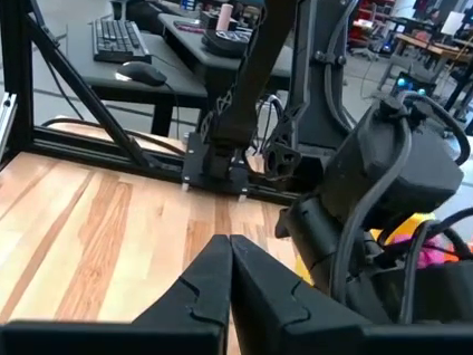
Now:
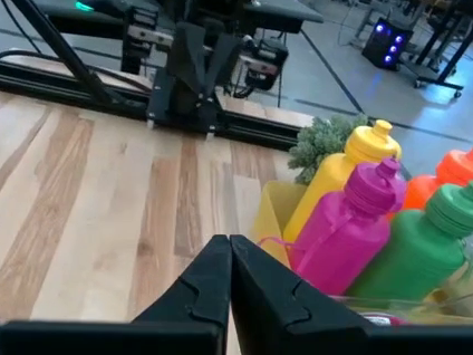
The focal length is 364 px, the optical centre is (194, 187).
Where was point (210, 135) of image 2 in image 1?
[242, 197]
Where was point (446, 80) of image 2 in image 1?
out of view
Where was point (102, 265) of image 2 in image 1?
hidden
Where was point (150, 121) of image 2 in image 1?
[184, 184]
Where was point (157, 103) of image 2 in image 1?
[192, 166]
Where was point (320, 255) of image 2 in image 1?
hidden
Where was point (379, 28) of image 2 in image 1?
[401, 81]
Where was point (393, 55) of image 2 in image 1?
hidden
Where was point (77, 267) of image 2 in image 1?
hidden
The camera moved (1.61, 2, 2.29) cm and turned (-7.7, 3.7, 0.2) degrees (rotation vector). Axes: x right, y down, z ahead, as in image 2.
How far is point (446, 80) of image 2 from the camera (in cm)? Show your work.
In image 1: out of view, so can't triangulate
Estimated depth ≈ 427.9 cm
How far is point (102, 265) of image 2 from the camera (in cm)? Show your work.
In image 1: hidden, so can't triangulate
Estimated depth ≈ 39.9 cm
